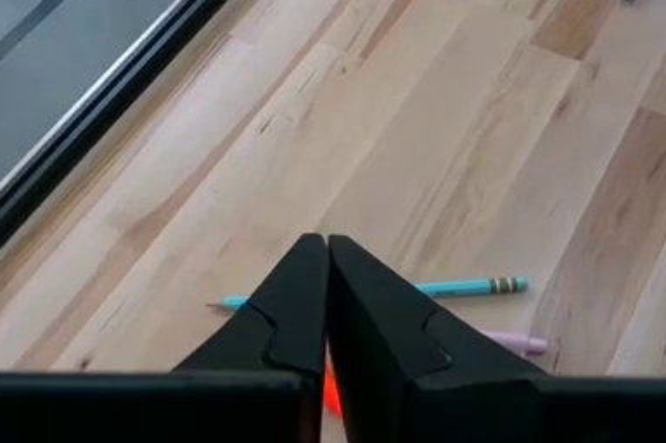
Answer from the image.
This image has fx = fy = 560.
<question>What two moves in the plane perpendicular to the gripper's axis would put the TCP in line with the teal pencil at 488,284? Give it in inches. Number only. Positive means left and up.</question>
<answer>(-4.3, -4.8)</answer>
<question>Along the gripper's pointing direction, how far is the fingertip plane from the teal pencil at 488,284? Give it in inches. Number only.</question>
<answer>7.3</answer>
